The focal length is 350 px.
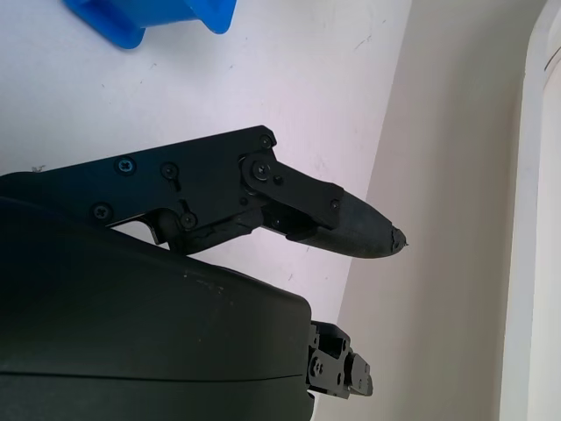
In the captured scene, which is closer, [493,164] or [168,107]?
[168,107]

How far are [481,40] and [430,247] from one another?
0.42m

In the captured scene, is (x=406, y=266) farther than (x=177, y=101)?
Yes

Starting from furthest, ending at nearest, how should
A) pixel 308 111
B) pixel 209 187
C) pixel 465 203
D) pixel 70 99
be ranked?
pixel 465 203 > pixel 308 111 > pixel 70 99 > pixel 209 187

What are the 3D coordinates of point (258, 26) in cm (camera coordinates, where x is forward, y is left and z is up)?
(31.2, 2.7, 16.8)

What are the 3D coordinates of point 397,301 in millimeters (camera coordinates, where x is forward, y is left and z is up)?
(550, -176, -144)

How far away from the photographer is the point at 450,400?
481 millimetres

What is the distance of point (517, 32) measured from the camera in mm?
642

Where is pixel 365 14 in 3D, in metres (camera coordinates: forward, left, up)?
(0.534, -0.122, 0.308)

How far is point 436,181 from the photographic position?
592mm

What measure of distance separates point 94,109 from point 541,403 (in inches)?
25.40

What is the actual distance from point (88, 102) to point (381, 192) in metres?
0.51

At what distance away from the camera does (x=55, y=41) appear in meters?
0.17

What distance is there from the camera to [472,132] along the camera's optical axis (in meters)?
0.60

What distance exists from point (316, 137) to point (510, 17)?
529mm

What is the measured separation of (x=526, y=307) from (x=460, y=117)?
33.9cm

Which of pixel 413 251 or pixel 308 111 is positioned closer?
pixel 308 111

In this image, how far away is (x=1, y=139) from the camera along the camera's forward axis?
0.16 metres

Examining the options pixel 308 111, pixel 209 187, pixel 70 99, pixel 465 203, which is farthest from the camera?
pixel 465 203

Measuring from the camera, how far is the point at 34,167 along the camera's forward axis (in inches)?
6.74

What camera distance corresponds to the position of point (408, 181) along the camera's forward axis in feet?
2.00

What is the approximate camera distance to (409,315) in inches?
21.12

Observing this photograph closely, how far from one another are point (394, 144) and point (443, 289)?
0.27 m
